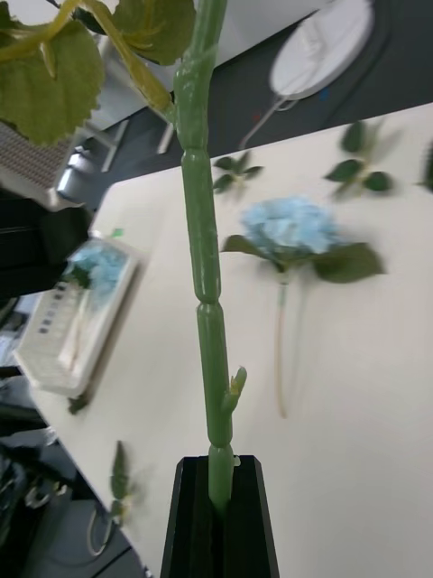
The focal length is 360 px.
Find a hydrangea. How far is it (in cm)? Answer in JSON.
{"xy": [297, 223], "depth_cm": 42.8}
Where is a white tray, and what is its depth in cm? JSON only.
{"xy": [65, 336], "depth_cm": 99.8}
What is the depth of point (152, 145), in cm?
295.2
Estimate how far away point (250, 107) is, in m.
2.098
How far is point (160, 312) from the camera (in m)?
0.724
